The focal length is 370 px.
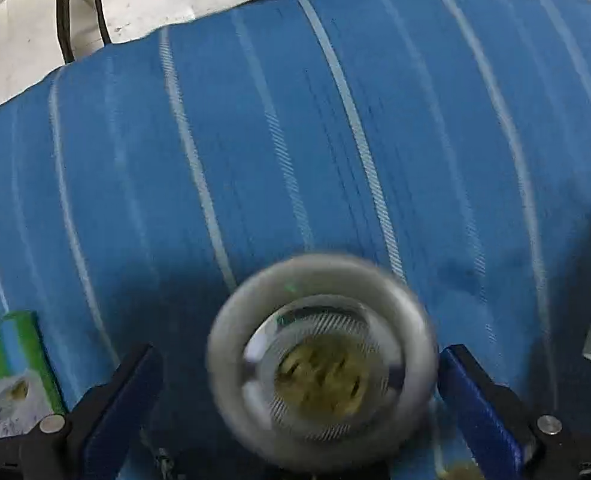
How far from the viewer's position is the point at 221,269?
0.454ft

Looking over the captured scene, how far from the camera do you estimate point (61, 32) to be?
46.5 cm

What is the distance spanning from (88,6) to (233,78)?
0.643 meters

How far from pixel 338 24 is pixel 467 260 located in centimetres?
11.0

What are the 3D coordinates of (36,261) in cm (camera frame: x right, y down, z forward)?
(-12.2, 1.0, 14.2)

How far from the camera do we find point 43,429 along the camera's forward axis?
0.208ft

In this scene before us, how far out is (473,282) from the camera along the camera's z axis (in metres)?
0.134

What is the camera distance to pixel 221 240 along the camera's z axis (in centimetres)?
13.8

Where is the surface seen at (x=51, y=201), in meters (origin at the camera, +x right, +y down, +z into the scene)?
(-0.112, -0.018, 0.141)

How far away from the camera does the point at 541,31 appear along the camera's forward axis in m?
0.129

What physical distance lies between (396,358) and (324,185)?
69mm

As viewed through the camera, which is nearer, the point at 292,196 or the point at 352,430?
the point at 352,430

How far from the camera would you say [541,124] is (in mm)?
131

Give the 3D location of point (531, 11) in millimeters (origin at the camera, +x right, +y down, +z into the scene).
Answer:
(118, -115, 129)

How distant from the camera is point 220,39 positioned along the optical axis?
5.34 inches

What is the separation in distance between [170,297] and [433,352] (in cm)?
10.0

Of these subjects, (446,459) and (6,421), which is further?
(446,459)

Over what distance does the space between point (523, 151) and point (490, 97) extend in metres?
0.027

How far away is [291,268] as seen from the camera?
0.325ft

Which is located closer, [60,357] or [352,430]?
[352,430]

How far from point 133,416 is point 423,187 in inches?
5.00
